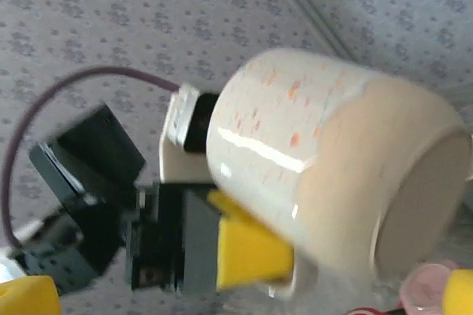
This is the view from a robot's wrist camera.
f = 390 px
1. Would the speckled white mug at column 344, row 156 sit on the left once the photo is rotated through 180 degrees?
yes
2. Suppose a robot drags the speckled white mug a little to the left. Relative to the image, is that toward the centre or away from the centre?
toward the centre
